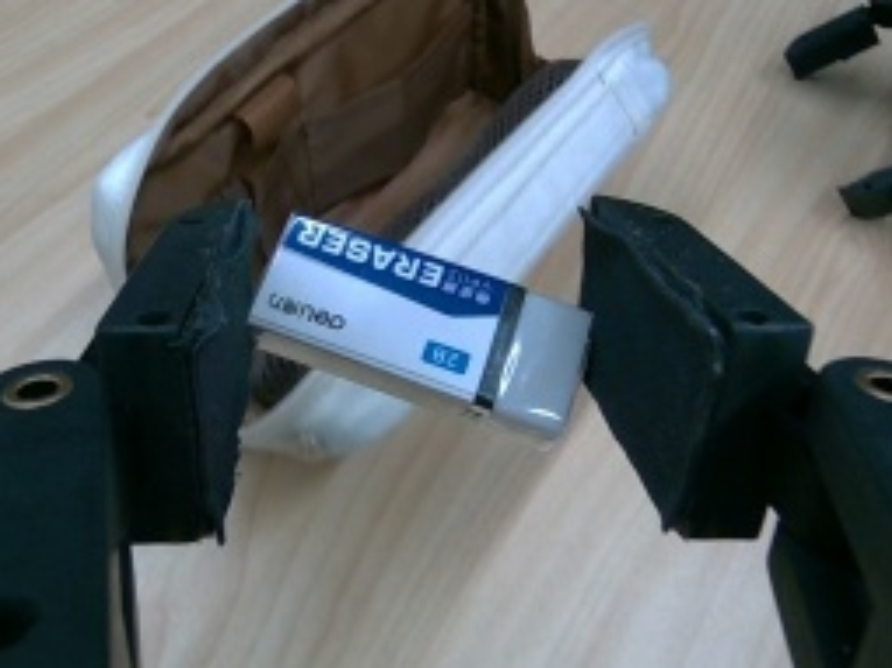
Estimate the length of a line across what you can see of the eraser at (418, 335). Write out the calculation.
Actual span ≈ 1.7 cm
Edge pixels: (400, 393), (444, 260)
Span in pixels = √((444 − 400)² + (393 − 260)²) = 140 px
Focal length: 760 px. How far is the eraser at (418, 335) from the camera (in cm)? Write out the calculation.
Depth = focal length × actual span ÷ span in pixels = 760 × 1.7 ÷ 140 = 9.2 cm
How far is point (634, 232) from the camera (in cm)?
9.5
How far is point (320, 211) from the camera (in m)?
0.32
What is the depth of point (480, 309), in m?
0.09
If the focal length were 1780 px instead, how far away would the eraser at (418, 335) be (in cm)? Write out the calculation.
Depth = focal length × actual span ÷ span in pixels = 1780 × 1.7 ÷ 140 = 21.6 cm
